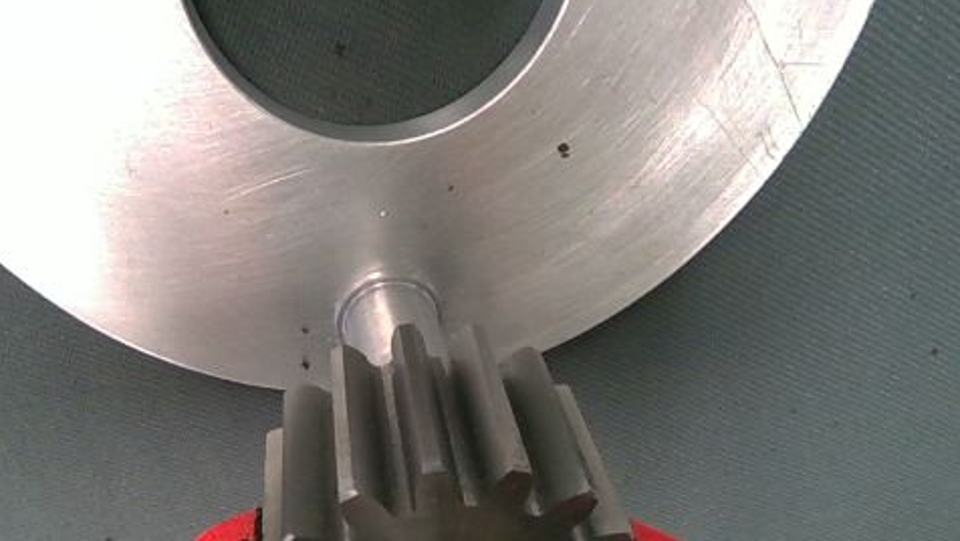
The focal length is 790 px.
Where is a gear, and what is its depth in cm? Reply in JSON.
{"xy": [446, 527], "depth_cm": 7.9}
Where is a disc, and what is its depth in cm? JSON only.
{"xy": [25, 49], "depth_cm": 9.9}
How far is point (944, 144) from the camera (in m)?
0.127
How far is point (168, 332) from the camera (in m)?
0.124
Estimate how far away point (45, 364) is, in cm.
12.9
